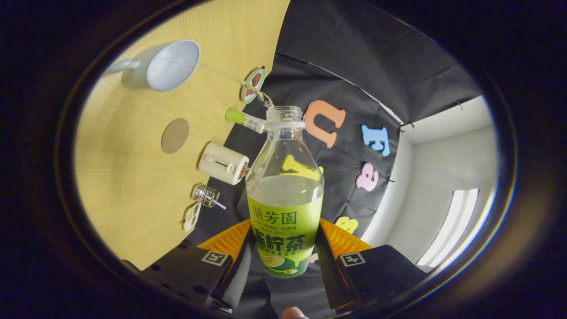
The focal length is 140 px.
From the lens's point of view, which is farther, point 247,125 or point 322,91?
point 322,91

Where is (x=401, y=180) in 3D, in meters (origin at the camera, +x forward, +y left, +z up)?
(1.328, -1.412, -0.264)

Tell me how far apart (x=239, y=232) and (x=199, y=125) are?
364 mm

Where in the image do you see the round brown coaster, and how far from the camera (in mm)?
[175, 135], 238 mm

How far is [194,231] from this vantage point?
0.679 meters

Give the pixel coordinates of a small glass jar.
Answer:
(205, 195)

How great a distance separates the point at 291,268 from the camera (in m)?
0.106

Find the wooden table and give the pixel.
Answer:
(128,186)

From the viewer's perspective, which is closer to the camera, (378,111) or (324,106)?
(324,106)

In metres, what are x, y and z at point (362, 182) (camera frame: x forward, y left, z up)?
(1.008, -0.588, -0.184)

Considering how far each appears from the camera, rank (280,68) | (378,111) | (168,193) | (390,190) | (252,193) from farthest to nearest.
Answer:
(390,190) → (378,111) → (280,68) → (168,193) → (252,193)

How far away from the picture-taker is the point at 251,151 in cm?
78.6

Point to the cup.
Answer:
[161, 66]

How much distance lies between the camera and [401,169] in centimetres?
131.3

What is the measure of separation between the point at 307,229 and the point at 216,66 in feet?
1.321

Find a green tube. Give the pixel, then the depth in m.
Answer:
(243, 118), 0.491 m

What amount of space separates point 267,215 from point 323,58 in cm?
111.1

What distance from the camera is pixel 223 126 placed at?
1.775ft

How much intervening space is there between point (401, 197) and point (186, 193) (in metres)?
2.136

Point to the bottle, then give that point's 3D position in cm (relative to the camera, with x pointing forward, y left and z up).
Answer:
(285, 195), at (9.3, 0.1, -2.5)

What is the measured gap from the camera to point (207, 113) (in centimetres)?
34.6

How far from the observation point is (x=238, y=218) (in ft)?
2.587

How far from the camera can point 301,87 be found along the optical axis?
80.8 centimetres
